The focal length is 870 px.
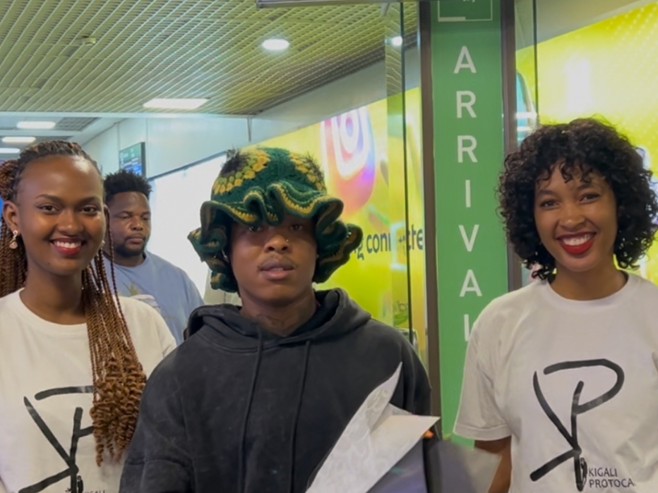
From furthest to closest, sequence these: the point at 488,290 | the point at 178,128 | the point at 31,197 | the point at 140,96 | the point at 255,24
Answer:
the point at 178,128
the point at 140,96
the point at 255,24
the point at 488,290
the point at 31,197

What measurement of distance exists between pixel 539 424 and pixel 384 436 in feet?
2.21

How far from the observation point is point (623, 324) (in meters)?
1.72

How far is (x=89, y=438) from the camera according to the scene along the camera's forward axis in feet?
5.29

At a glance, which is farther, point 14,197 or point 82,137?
point 82,137

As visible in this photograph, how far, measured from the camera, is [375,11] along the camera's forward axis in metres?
4.55

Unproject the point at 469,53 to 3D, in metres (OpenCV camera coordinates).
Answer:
(0.57, -0.78, 3.52)

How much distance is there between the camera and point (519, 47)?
11.6ft

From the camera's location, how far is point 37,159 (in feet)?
5.68

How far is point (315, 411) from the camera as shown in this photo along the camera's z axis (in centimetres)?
129

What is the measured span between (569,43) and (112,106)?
410 cm

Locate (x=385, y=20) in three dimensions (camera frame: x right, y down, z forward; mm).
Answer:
(259, -1031, 3972)

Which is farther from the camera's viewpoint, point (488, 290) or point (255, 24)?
point (255, 24)

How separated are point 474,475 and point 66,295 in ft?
3.21

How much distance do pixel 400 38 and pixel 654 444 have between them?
2.42m

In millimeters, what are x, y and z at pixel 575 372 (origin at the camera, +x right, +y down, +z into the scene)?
(480, 245, 1707)

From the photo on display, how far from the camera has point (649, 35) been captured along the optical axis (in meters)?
3.56

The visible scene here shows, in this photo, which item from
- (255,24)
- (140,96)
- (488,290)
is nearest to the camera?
(488,290)

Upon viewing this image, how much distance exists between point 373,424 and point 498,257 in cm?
246

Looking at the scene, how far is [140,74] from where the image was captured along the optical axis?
19.1ft

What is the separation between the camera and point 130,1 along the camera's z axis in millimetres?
4248

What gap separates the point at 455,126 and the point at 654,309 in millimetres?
1906

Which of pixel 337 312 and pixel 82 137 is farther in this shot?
pixel 82 137
